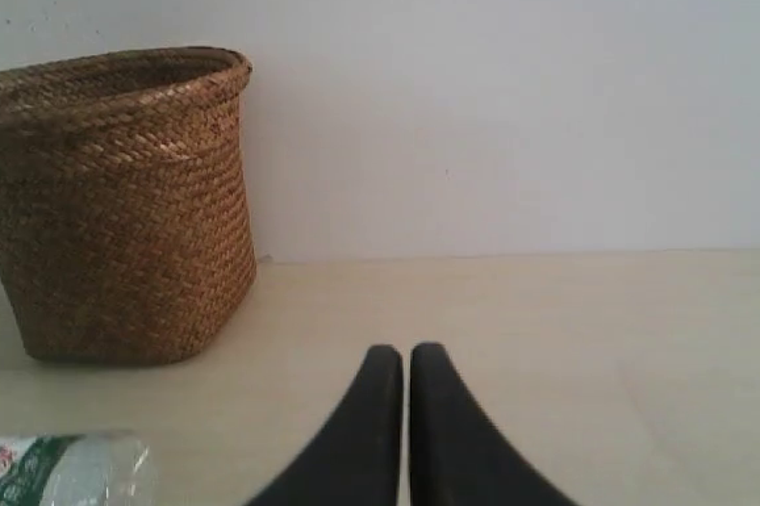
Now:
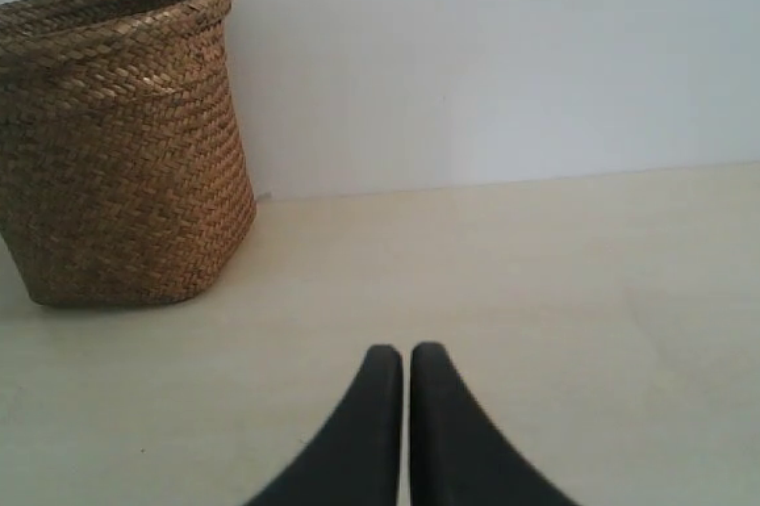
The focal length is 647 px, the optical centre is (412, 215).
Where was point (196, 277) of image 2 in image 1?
[193, 338]
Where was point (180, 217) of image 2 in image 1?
[183, 279]
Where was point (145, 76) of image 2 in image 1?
[162, 144]
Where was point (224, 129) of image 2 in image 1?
[232, 194]
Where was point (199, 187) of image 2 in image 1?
[204, 249]
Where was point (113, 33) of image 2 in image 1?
[136, 103]
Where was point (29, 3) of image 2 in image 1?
[53, 66]
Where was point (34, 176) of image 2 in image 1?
[45, 234]
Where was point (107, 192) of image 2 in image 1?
[114, 252]
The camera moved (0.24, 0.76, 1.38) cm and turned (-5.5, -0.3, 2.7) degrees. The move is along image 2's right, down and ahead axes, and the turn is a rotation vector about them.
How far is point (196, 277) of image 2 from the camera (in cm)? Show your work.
Match in image 1: (193, 338)
Lens distortion: small
With the camera's turn undone = (193, 338) rotated by (5.5, 0.3, -2.7) degrees = (204, 284)
Disparity in x = 204 − 196 = 8 px, too small to triangulate
Depth by eye ≈ 51.6 cm
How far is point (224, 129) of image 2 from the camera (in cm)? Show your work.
Match in image 1: (232, 194)
Lens distortion: small
With the camera's turn undone = (232, 194) rotated by (5.5, 0.3, -2.7) degrees = (232, 140)
Disparity in y = 140 − 129 = 11 px
Pixels from centre = 140 − 215 = -75 px
Depth = (focal length × move down − pixels from centre × move ahead) / disparity = (647 × 0.76 − (-75) × 1.38) / 11 = (491.72 − (-103.5)) / 11 = 595.22 / 11 = 54.1 cm
